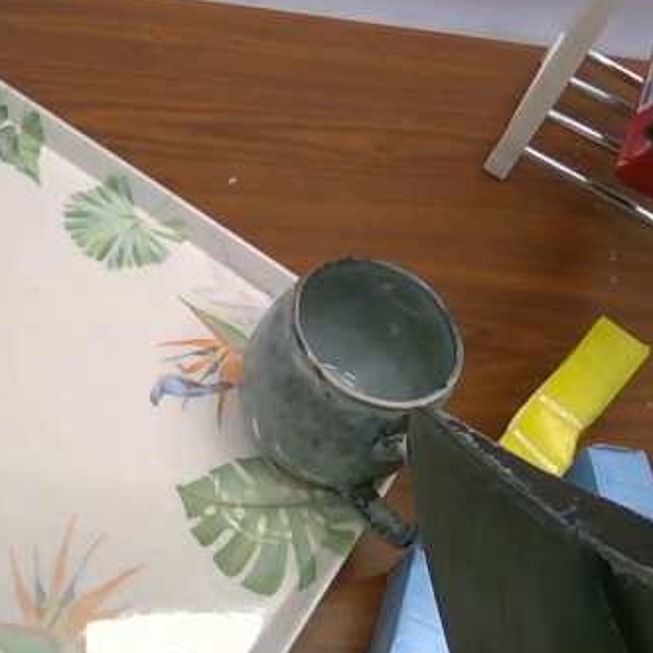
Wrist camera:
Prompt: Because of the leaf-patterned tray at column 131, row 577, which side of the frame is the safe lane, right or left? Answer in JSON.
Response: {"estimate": "right"}

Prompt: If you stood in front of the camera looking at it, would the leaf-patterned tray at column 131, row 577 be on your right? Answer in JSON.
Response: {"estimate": "yes"}

